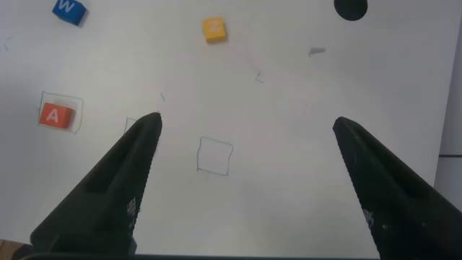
(1) Does the square seen at (x=215, y=150) appear to the left or to the right of the orange block seen at (x=56, y=114) in the frame?
Solution: Right.
(2) Is the square seen at (x=215, y=150) narrow enough for fingers limited to a 9 cm opening?
Solution: Yes.
